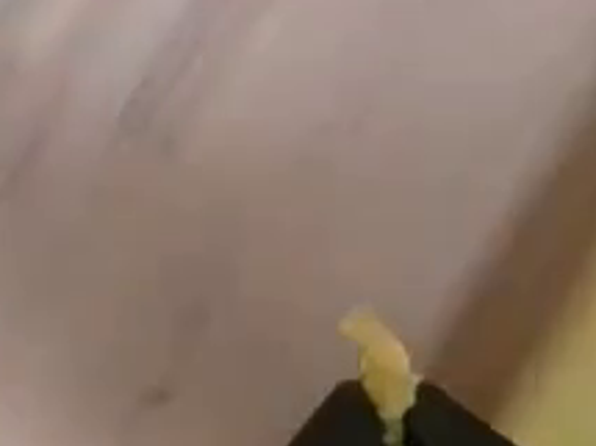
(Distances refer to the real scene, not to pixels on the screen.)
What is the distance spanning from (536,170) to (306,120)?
0.038 metres

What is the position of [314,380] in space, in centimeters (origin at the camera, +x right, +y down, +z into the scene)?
(0.3, 2.3, 13.1)

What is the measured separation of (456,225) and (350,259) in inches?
0.69

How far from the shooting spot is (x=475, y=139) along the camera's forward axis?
13.8cm

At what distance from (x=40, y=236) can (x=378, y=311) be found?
0.163 feet

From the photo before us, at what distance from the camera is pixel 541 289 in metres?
0.140

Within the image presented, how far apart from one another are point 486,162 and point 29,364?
2.89 inches

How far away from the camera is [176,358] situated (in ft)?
0.416

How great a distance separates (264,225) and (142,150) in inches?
0.79

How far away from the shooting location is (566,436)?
5.40 inches

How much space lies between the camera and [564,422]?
137 mm

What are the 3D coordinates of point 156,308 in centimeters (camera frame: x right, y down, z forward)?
(-2.0, 1.2, 12.6)

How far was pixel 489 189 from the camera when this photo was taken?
5.46 inches

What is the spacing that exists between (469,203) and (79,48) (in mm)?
61

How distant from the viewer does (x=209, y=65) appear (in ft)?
0.422

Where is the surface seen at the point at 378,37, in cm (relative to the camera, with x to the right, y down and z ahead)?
(1.2, -2.7, 13.5)

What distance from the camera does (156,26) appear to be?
0.127 meters

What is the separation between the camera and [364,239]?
134 mm
